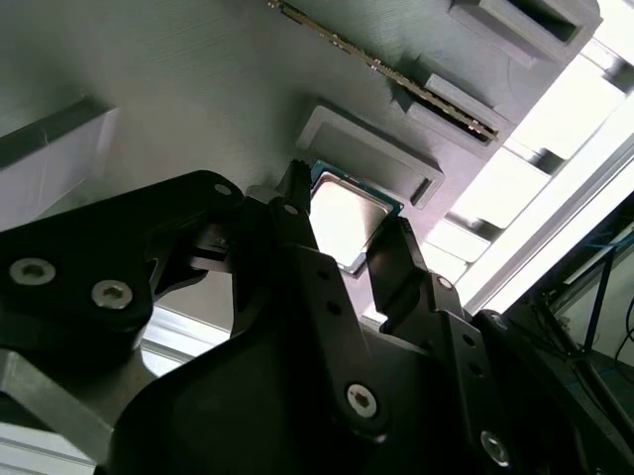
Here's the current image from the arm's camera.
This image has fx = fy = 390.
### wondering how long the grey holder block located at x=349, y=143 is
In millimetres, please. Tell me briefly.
Physically, the grey holder block located at x=349, y=143 is about 58 mm in length.

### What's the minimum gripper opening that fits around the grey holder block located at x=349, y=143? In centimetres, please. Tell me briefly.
The true width of the grey holder block located at x=349, y=143 is 1.9 cm.

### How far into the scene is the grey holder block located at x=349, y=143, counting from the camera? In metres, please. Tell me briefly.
From the lens, the grey holder block located at x=349, y=143 is about 0.149 m away.

